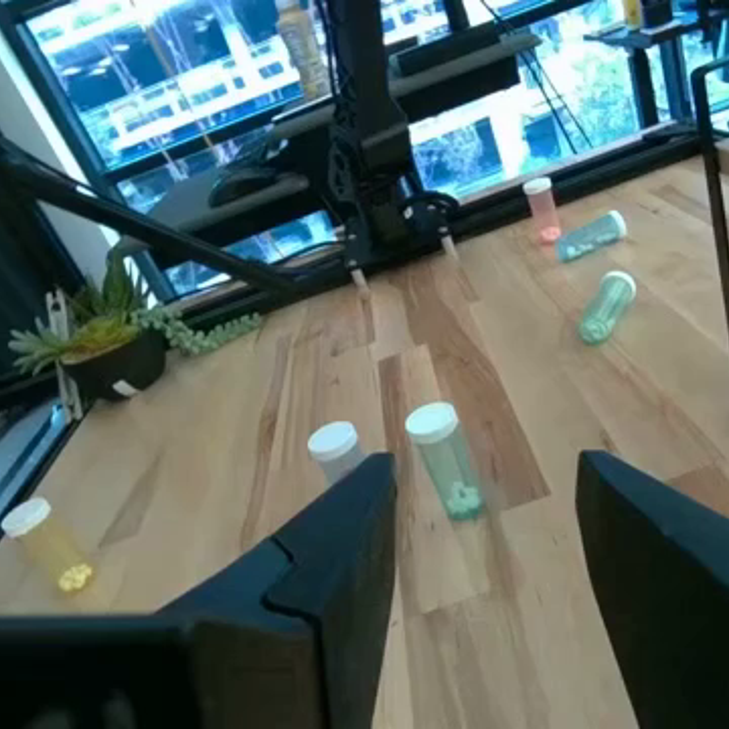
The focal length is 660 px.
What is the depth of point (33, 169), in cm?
65.7
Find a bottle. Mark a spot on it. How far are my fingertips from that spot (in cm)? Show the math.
Where the fingertips would meet: at (499, 476), depth ≈ 10.9 cm
Bottle: at (604, 231), depth ≈ 60.5 cm
Ahead = object depth − fingertip depth = 60.5 − 10.9 = 49.6 cm
Right of the fingertips ≈ 14.5 cm
Down from the fingertips ≈ -14.1 cm
Total distance = √(ahead² + right² + down²) = √(49.6² + 14.5² + (-14.1)²) = 53.6 cm
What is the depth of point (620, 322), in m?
0.476
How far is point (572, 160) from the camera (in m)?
0.809
